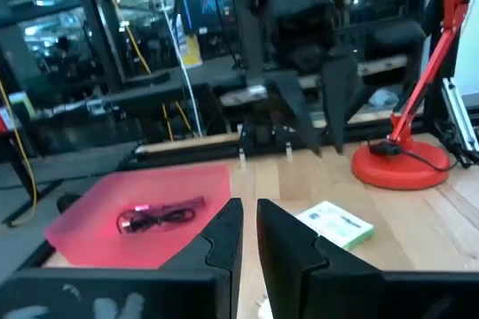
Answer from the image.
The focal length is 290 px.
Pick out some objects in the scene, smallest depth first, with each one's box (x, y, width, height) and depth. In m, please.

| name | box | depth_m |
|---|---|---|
| green white box | [296, 201, 78, 50] | 0.374 |
| red lamp | [352, 0, 116, 190] | 0.473 |

